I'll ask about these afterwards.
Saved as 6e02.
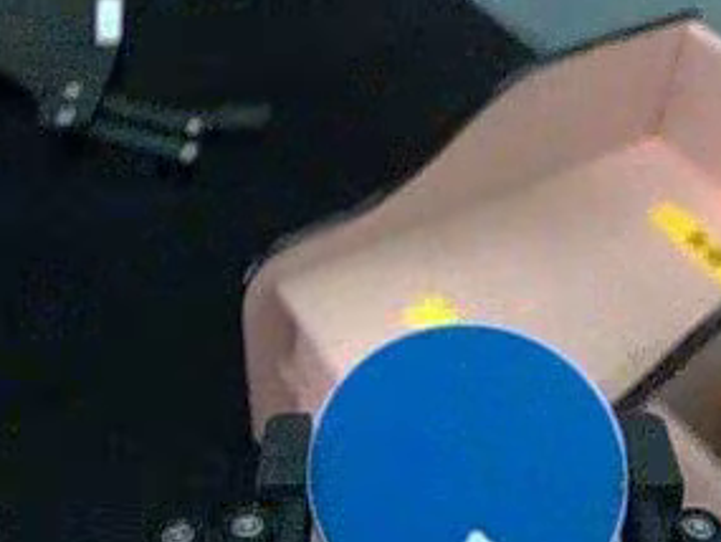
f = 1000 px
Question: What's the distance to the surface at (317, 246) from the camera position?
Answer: 336 mm

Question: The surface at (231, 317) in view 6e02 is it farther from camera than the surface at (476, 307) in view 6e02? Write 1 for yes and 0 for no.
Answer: 1

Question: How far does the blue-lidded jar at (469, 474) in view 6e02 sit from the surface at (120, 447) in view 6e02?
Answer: 262 mm

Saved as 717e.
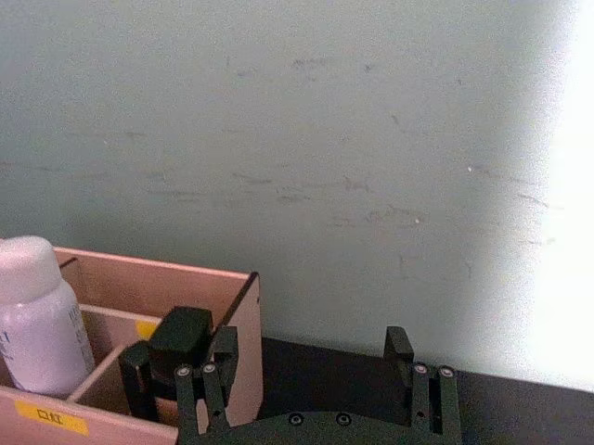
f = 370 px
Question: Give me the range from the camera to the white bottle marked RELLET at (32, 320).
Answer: 206 mm

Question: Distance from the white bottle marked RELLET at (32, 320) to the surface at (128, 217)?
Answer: 213 mm

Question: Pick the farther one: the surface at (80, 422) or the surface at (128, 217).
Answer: the surface at (128, 217)

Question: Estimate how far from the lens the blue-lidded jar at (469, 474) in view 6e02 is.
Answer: 152 mm

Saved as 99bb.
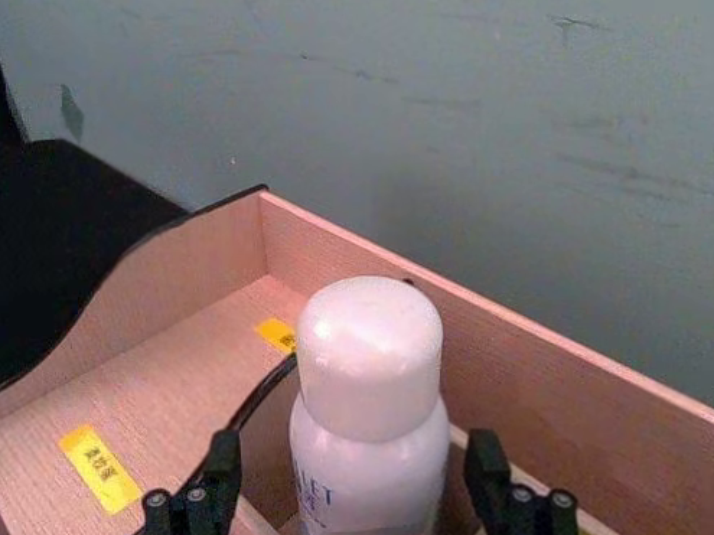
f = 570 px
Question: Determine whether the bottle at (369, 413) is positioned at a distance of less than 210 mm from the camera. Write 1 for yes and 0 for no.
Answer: 1

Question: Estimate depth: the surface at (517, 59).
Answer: 275 mm

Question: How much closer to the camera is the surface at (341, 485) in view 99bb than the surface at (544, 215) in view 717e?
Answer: 167 mm

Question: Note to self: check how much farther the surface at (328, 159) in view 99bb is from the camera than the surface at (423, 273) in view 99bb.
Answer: 155 mm

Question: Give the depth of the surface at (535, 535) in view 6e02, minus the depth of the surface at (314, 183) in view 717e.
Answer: -195 mm

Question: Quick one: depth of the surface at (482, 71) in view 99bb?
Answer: 290 mm

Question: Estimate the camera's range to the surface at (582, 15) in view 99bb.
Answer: 247 mm

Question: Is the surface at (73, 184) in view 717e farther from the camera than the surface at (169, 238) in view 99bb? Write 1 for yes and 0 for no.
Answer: 1

